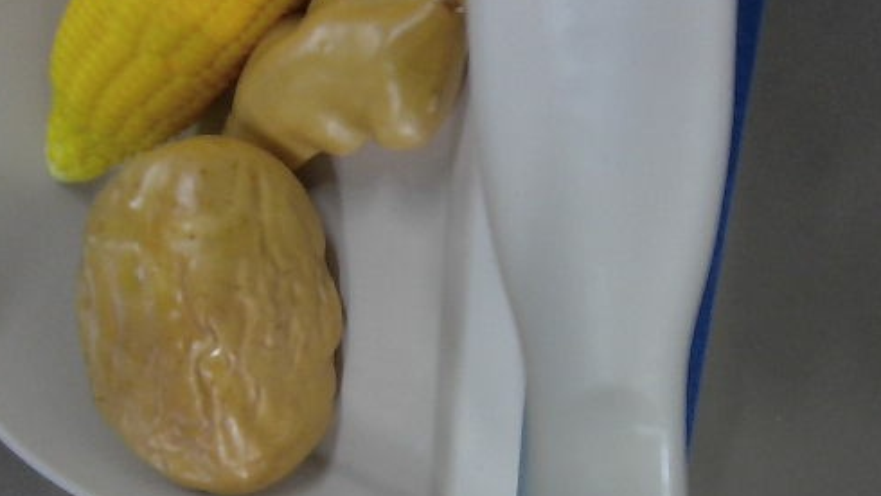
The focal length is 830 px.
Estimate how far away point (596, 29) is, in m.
0.106
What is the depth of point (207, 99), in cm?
23.1
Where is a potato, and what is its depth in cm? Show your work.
Position in the image: (209, 304)
Edge pixels: (210, 137), (210, 491)
Size in pixels = 491 − 137 = 354 px
Actual size ≈ 9.1 cm
Distance from the camera = focal length × actual size ÷ size in pixels = 830 × 9.1 ÷ 354 = 21.3 cm
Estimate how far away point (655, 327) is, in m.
0.110
